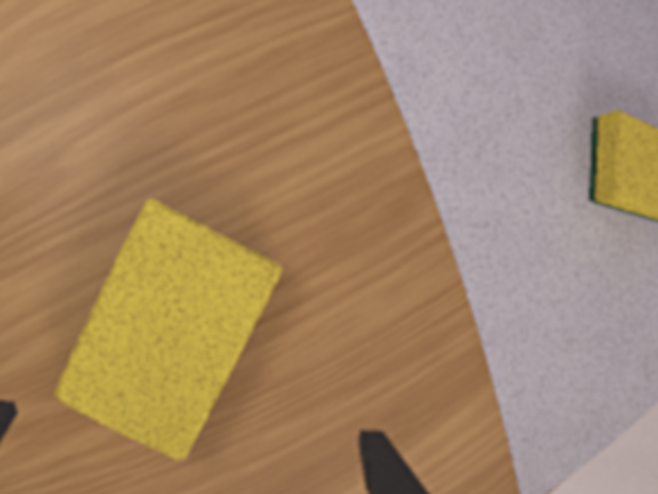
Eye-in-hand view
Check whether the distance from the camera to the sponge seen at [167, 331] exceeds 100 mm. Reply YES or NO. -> YES
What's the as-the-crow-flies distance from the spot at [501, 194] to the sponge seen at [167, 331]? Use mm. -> 195 mm
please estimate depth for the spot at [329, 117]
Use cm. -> 24 cm
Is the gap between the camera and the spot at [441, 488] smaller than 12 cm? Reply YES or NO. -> NO
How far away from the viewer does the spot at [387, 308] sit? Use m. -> 0.25 m
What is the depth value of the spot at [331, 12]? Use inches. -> 10 in
